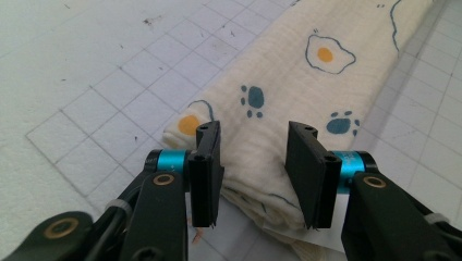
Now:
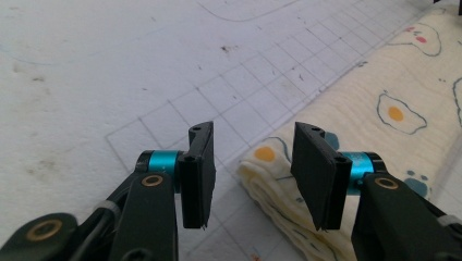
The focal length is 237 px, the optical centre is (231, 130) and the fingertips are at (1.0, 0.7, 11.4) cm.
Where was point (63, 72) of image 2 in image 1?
out of view
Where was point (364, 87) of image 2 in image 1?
[294, 28]
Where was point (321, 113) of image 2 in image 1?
[249, 65]
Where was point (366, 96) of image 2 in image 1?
[296, 38]
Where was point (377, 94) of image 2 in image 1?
[307, 35]
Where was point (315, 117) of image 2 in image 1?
[242, 71]
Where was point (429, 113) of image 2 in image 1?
[360, 46]
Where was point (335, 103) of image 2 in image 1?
[263, 51]
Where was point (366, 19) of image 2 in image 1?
out of view
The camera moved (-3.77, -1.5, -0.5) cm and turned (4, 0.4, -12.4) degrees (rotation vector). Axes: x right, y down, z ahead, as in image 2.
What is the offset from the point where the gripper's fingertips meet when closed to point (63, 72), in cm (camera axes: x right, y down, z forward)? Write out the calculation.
Same point in image 1: out of view, so can't triangulate
Depth by eye ≈ 13.7 cm
Right of the camera = (x − centre x) × depth ÷ focal length = (63 − 231) × 13.7 ÷ 237 = -9.7 cm
Down from the camera = (y − centre y) × depth ÷ focal length = (72 − 130) × 13.7 ÷ 237 = -3.4 cm
From the fingertips = (right, down, depth) − fingertips = (-9.7, -3.4, 13.7) − (1.0, 0.7, 11.4) = (-10.7, -4.1, 2.3) cm
Between the fingers? no
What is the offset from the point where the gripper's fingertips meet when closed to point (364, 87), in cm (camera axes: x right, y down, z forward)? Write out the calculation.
Same point in image 1: (294, 28)
Lens distortion: small
Without the rotation = (294, 28) rotated by (-4, -0.4, 12.4) degrees = (309, 62)
Parallax in x = 309 − 364 = -55 px
Pixels from centre = 309 − 231 = 78 px
Depth = (focal length × move right − pixels from centre × move ahead) ÷ parallax = (237 × (-3.77) − 78 × (-0.5)) ÷ (-55) = (-893.49 − (-39)) ÷ (-55) = -854.49 ÷ (-55) = 15.5 cm
Right of the camera = (x − centre x) × depth ÷ focal length = (364 − 231) × 15.5 ÷ 237 = 8.7 cm
Down from the camera = (y − centre y) × depth ÷ focal length = (87 − 130) × 15.5 ÷ 237 = -2.8 cm
From the fingertips = (right, down, depth) − fingertips = (8.7, -2.8, 15.5) − (1.0, 0.7, 11.4) = (7.7, -3.5, 4.1) cm
Between the fingers? no
